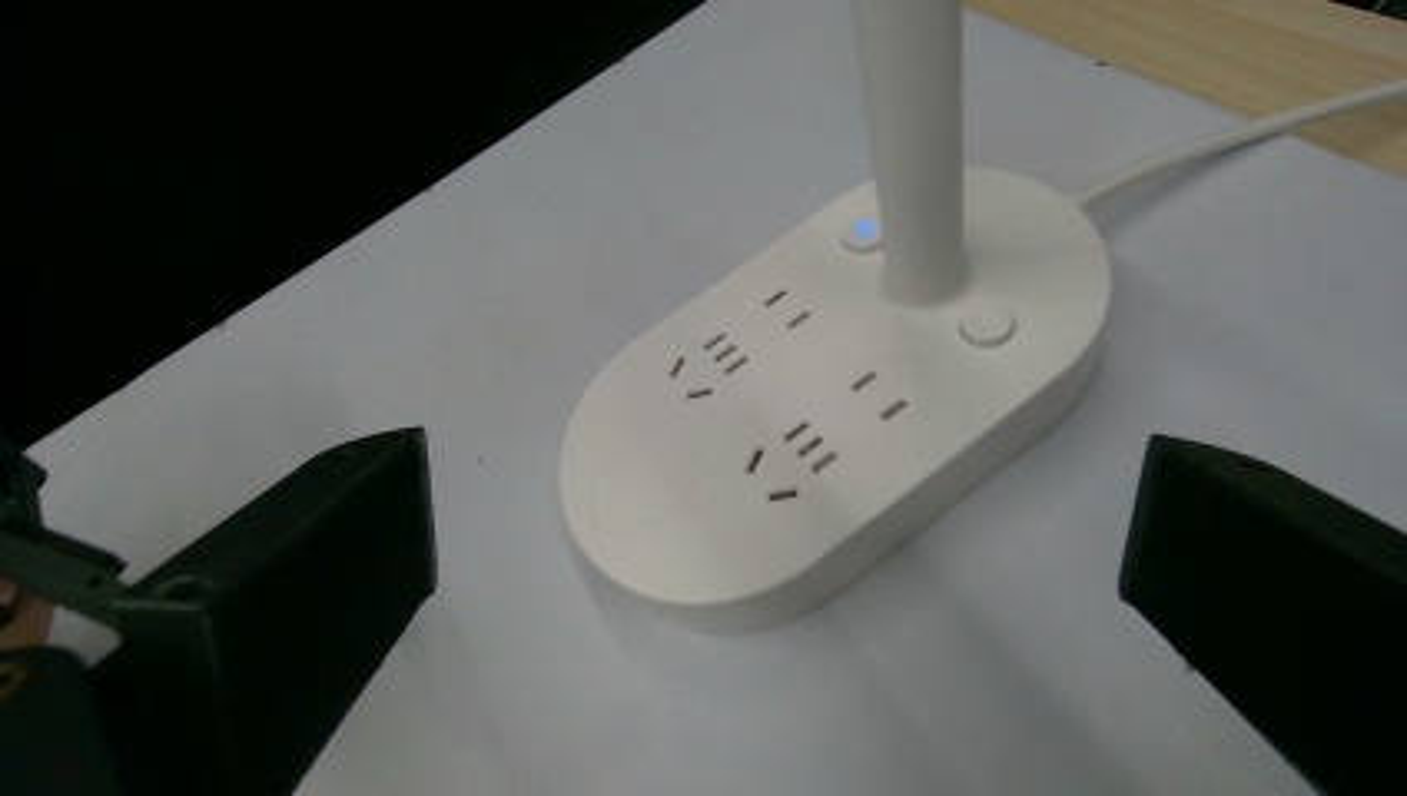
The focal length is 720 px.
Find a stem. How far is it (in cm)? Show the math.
Location: (910, 131)
Edges: (874, 152), (960, 150)
Span in pixels = sqrt((960 - 874)^2 + (152 - 150)^2) = 86 px
Physical span ≈ 2.1 cm
Distance from the camera = focal length * physical span / span in pixels = 720 * 2.1 / 86 = 17.6 cm
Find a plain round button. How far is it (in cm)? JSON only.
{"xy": [987, 326], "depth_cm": 20.1}
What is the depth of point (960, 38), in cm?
15.3
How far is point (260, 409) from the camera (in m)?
0.329
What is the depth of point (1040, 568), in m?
0.194
